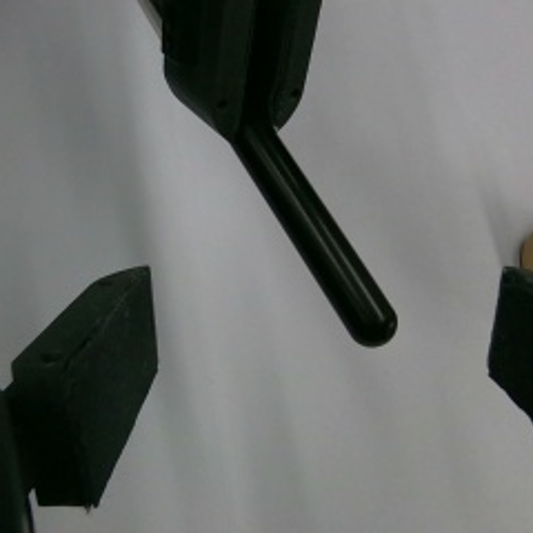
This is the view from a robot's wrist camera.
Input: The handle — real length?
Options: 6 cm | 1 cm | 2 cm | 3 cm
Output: 6 cm
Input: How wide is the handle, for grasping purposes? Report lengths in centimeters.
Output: 1 cm.
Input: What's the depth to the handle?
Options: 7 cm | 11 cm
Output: 11 cm
